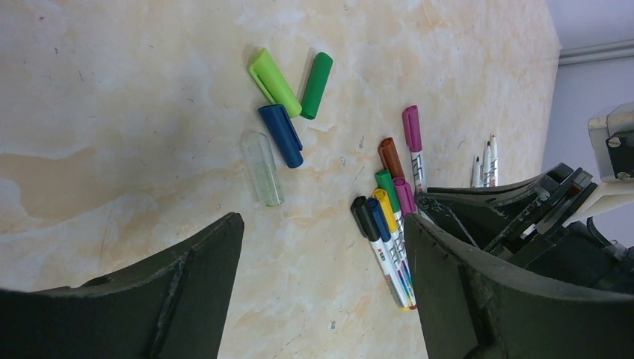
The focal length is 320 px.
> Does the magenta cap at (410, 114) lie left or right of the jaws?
right
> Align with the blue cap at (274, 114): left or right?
left
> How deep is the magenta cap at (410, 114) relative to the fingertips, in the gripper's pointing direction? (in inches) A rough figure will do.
roughly 6 inches
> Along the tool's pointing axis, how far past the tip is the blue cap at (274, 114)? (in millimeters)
roughly 65 millimeters
